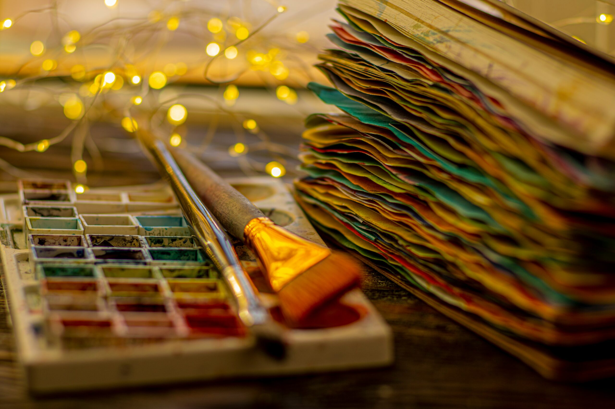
* **the wooden brush handle at (218, 194) - width (inches):** 0.7
* **the paint pan at (81, 328)–the paintbrush at (218, 250) distance (inches):** 3.4
* **the gold metal ferrule at (281, 251) est. width (inches):** 1.0
* **lens-to-second paintbrush at (275, 246) distance (inches):** 15.9
* **closer to camera (the wooden brush handle at (218, 194) vs the paint pan at (81, 328)):** paint pan
* **the paint pan at (81, 328) end-to-end length (inches):** 1.0
